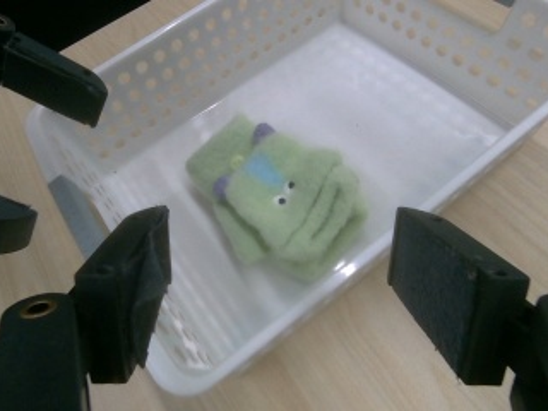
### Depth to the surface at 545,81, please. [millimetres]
249 mm

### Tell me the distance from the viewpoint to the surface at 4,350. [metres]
0.053 m

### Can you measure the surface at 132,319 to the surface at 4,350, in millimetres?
22 mm

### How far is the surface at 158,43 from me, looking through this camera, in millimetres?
259 mm

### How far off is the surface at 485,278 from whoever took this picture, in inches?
2.7 in

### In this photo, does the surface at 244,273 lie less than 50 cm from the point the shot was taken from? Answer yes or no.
yes

